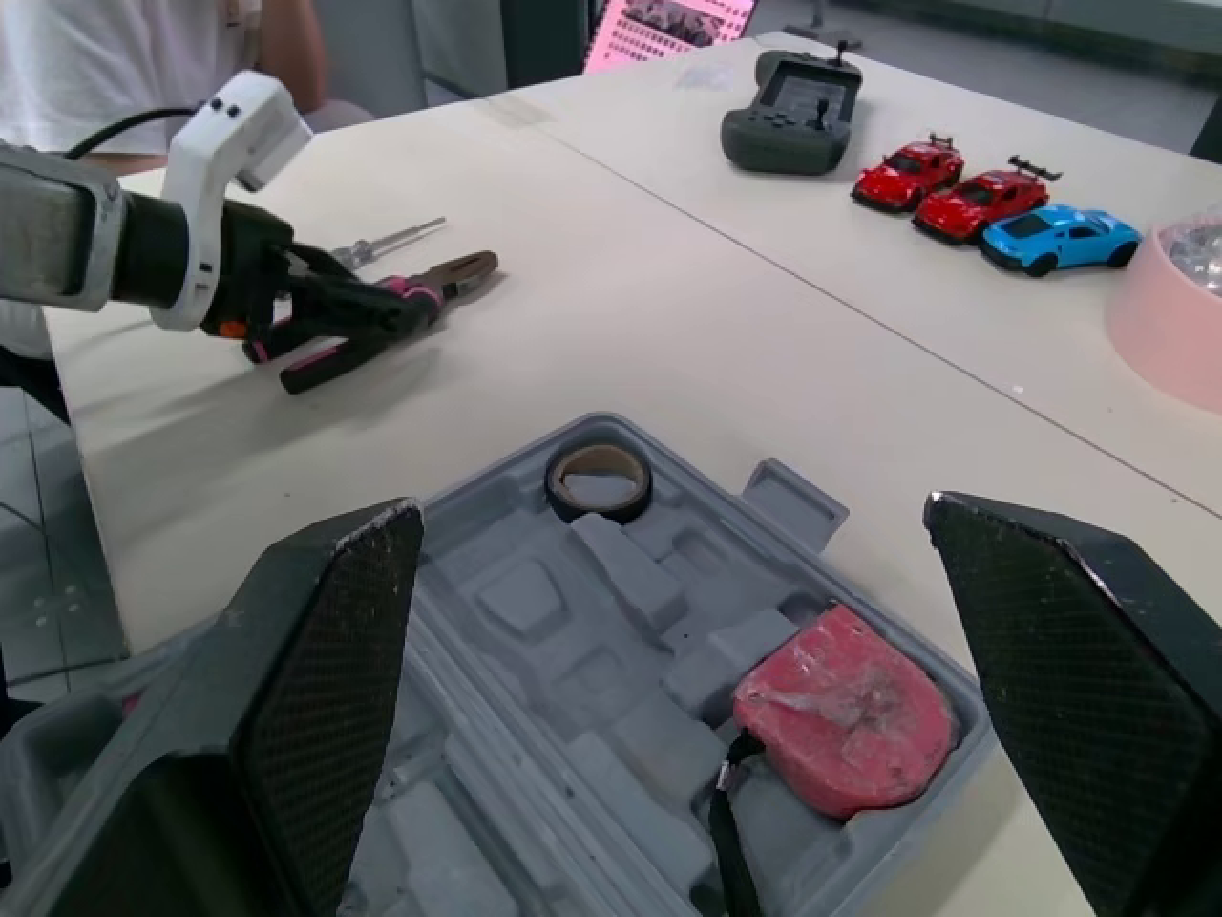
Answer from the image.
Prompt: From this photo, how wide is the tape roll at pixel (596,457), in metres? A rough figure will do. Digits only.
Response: 0.04

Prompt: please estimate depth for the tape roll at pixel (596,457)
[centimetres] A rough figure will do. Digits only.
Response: 33

